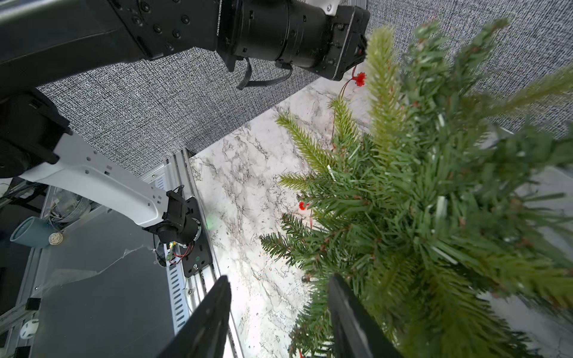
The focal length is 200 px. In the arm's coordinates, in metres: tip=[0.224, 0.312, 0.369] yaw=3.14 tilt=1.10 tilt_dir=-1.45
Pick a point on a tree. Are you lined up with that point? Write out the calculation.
Tree: pixel (424, 229)
Spot straight below the gripper: (323, 318)
Offset right in the image ~ 0.084 m
Offset up in the image ~ 0.032 m
Image right, in the arm's axes = (cos(yaw), sin(yaw)) = (cos(3.14), sin(3.14)) = (-1.000, 0.002)
Image up, in the arm's axes = (-sin(yaw), cos(yaw)) = (-0.002, -1.000)
Move = offset right * image right + offset up * image up = 0.084 * (-1.000, 0.002) + 0.032 * (-0.002, -1.000) = (-0.084, -0.032) m
New position = tip + move = (0.224, 0.312) + (-0.084, -0.032) = (0.140, 0.280) m
Distance to move = sqrt((-0.084)**2 + (-0.032)**2) = 0.090 m
Lined up (within 0.02 m)? 0.090 >= 0.02, so no
